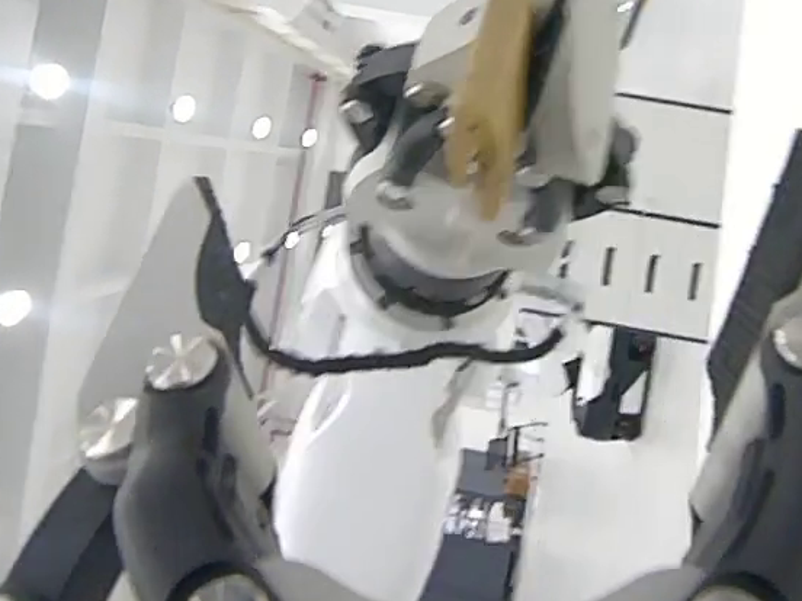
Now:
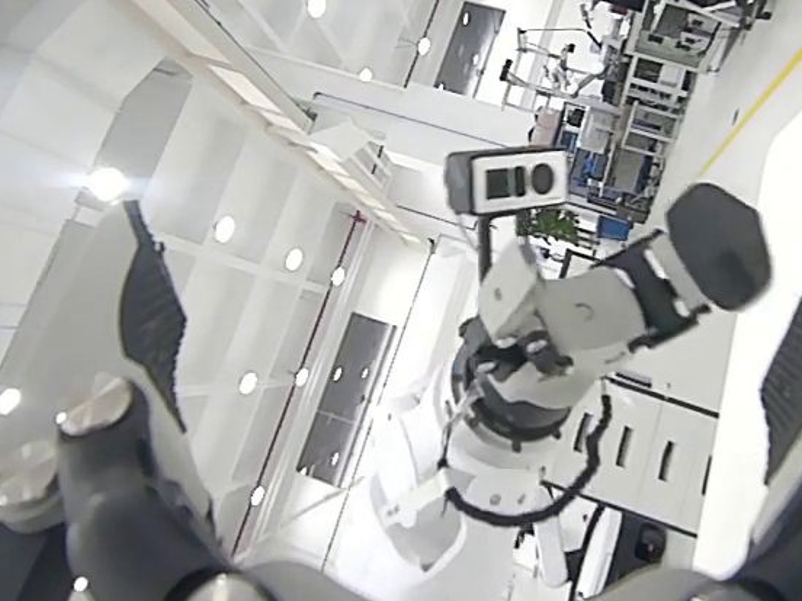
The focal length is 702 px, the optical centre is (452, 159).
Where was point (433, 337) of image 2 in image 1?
hidden
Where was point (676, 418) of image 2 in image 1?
[659, 231]
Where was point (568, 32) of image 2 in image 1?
out of view
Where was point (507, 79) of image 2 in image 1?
out of view
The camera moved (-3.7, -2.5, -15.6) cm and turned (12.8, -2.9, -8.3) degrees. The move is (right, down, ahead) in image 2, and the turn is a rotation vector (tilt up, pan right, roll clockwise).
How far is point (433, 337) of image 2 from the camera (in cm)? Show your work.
Match in image 1: hidden, so can't triangulate
Depth by eye ≈ 623.7 cm
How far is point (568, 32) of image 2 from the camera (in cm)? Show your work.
Match in image 1: out of view, so can't triangulate
Depth by eye ≈ 610.8 cm
